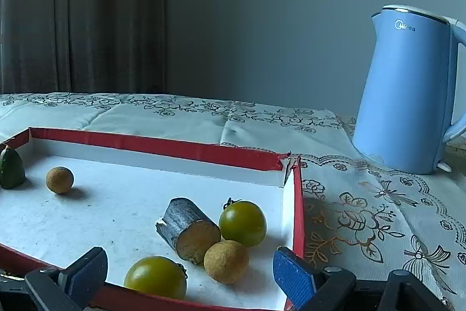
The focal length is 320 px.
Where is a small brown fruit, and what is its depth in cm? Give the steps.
Pixel: (227, 258)
Edge pixels: (204, 262), (248, 262)
Size in pixels = 248 − 204 = 44 px
Physical size ≈ 2.8 cm
Depth = focal length × physical size ÷ size in pixels = 320 × 2.8 ÷ 44 = 20.4 cm
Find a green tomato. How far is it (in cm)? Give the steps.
Pixel: (155, 275)
Edge pixels: (128, 270), (186, 281)
Size in pixels = √((186 − 128)² + (281 − 270)²) = 59 px
Physical size ≈ 3.3 cm
Depth = focal length × physical size ÷ size in pixels = 320 × 3.3 ÷ 59 = 17.9 cm
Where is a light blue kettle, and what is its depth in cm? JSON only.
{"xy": [404, 129], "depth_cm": 35.8}
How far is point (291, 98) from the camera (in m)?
1.127
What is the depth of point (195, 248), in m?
0.208
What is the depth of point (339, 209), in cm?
28.6
